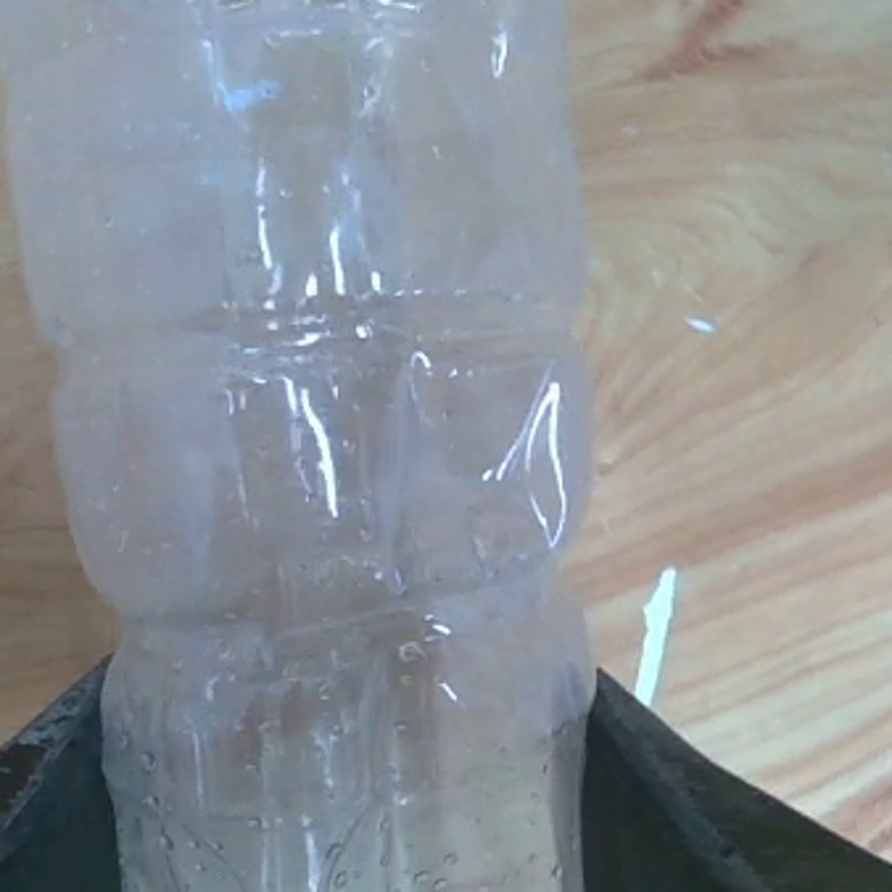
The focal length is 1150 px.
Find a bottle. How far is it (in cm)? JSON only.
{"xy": [283, 69], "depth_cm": 11.5}
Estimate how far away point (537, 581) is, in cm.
13.1
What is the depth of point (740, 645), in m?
0.193
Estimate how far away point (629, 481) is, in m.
0.181
